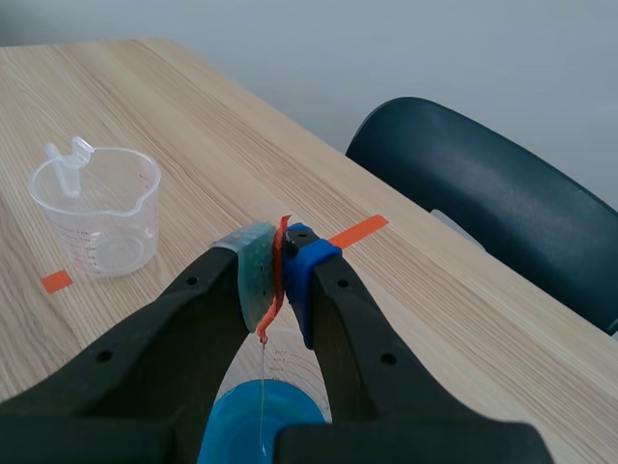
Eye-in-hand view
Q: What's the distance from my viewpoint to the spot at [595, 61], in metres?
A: 0.862
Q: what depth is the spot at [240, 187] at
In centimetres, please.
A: 45.9
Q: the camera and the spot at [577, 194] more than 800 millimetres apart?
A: No
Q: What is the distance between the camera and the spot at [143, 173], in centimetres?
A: 33.8
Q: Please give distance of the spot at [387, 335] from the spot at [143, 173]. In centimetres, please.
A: 32.3
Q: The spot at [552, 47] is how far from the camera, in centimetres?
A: 85.4
